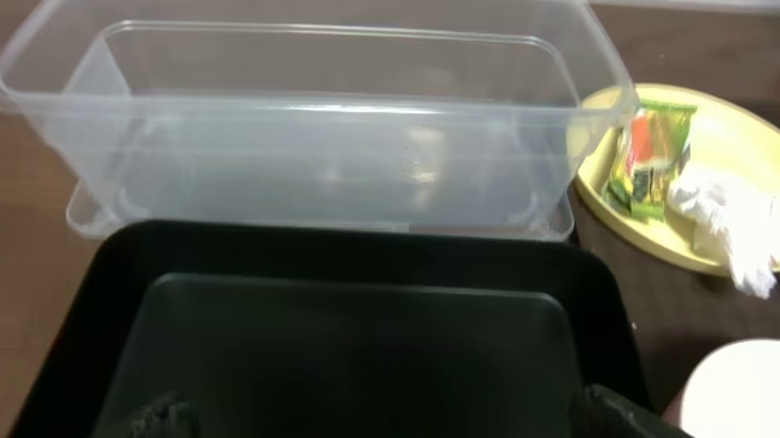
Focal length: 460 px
How far in the gripper's pointing direction does the plate at pixel (742, 147) lie beyond the fingertips?
[A] 614 mm [B] 284 mm

[B] 284 mm

Would the gripper have to move left or right to meet the white tissue at pixel (755, 227)?
[A] left [B] right

[B] right

What's the approach-axis offset to the white tissue at pixel (755, 227) from the fingertips?
[A] 317 mm [B] 179 mm [C] 562 mm [D] 995 mm

[B] 179 mm

